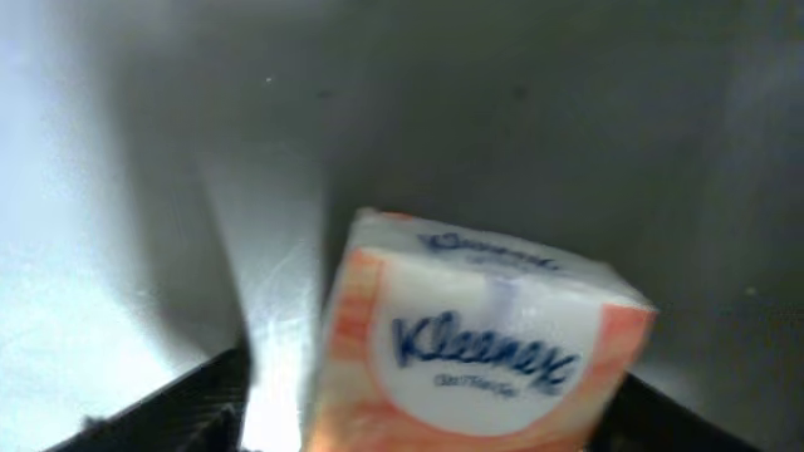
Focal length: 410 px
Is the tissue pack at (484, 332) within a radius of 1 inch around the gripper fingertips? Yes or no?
no

